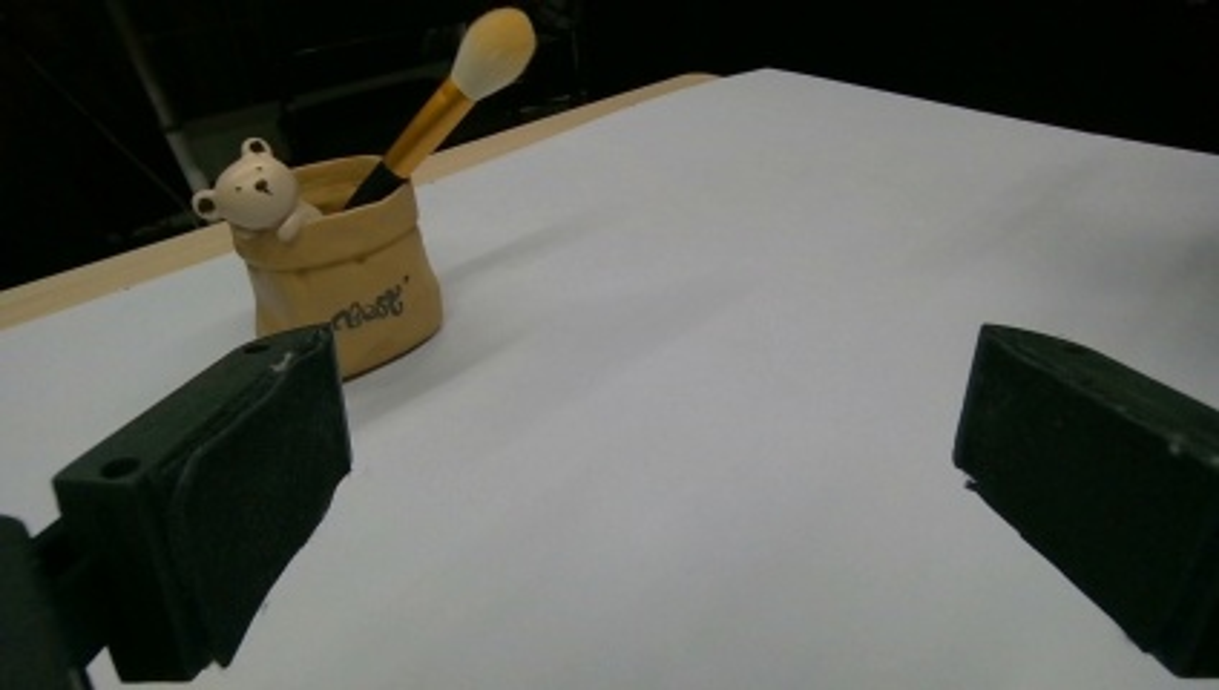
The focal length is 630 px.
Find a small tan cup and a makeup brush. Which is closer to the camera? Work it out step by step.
Small tan cup: at (349, 280), depth ~ 25.8 cm
Makeup brush: at (495, 47), depth ~ 23.1 cm
Comparison: 23.1 < 25.8
Answer: makeup brush
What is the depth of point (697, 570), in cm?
20.2
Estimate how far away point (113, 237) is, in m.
1.56
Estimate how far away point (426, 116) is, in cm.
25.0
